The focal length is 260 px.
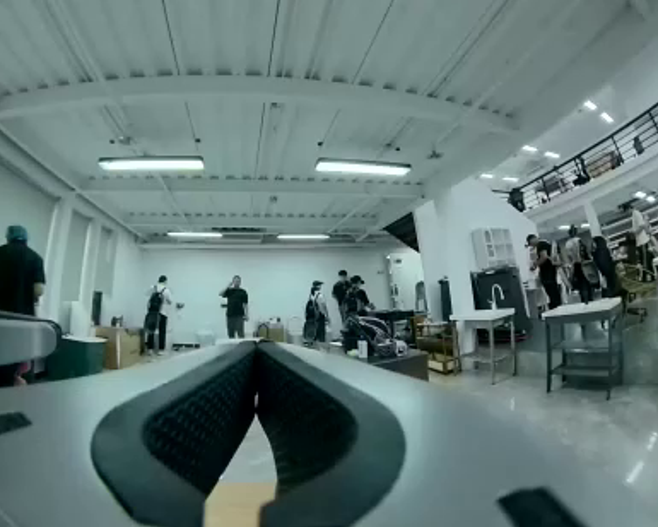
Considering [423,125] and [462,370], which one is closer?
[423,125]

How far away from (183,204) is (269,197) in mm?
1507

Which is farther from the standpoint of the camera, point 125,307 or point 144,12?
point 125,307

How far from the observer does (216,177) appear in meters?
3.157

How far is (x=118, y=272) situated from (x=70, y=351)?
2.502 metres

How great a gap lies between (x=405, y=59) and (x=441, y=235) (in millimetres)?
2863

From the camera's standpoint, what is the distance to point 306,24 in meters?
1.259

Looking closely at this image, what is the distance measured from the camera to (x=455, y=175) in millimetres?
3611

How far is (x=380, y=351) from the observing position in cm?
180.9

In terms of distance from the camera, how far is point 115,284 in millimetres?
3867

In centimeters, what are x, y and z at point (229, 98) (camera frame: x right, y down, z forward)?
(-70.2, -124.0, 157.4)

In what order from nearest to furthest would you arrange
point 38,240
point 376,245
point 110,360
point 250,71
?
point 250,71 → point 38,240 → point 110,360 → point 376,245

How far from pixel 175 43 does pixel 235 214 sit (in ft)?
11.621

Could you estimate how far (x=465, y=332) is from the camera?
361.8 centimetres

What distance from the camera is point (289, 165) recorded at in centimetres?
313.6

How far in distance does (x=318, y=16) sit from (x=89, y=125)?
2378 mm

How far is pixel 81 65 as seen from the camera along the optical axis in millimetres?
962

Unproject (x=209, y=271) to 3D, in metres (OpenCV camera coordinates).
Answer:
(-2.341, 0.214, 4.762)

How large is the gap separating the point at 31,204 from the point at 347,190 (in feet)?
14.658

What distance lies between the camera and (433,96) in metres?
2.183

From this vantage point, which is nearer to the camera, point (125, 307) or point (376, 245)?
point (125, 307)

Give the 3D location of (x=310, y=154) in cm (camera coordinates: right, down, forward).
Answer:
(-19.1, -131.1, 295.7)

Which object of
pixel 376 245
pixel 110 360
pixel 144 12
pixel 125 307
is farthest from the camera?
pixel 376 245
